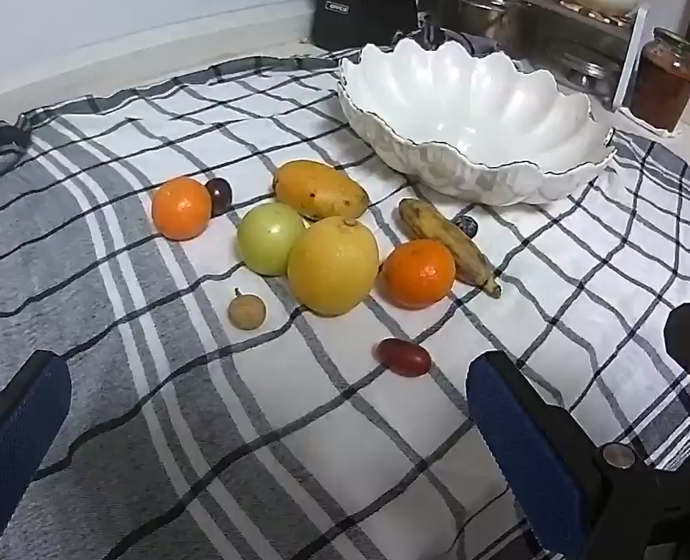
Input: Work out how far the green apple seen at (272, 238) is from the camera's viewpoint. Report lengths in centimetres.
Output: 31.2 cm
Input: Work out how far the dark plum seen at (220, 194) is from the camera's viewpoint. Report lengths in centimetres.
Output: 36.1 cm
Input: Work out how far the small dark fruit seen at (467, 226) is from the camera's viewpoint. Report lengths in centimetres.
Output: 37.8 cm
